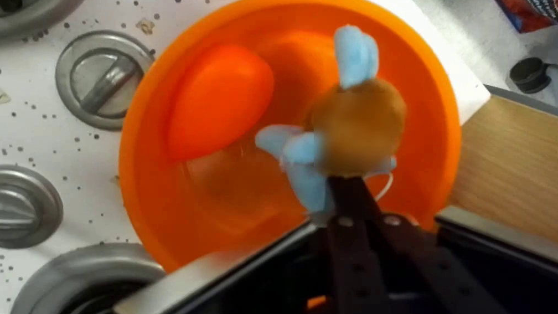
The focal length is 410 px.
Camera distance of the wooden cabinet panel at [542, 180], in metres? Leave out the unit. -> 0.194
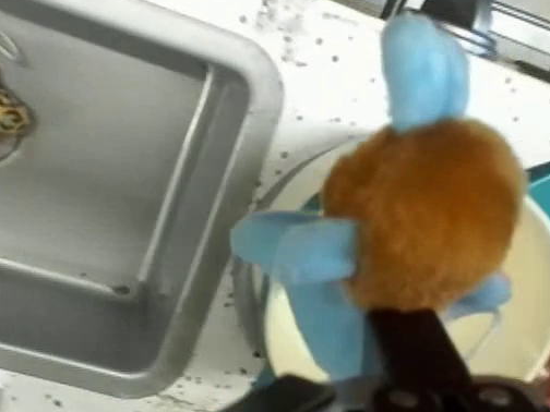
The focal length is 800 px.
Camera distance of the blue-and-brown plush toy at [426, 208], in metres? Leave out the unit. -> 0.153
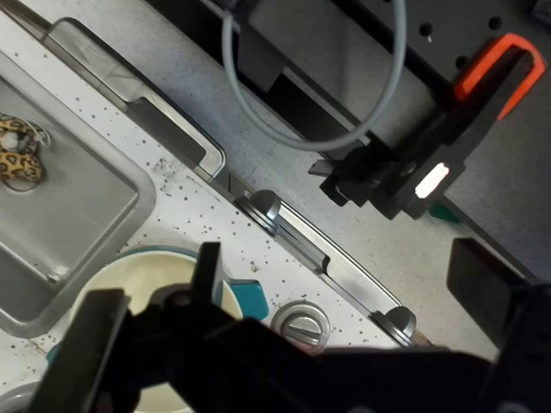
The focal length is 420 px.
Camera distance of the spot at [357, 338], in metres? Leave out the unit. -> 0.399
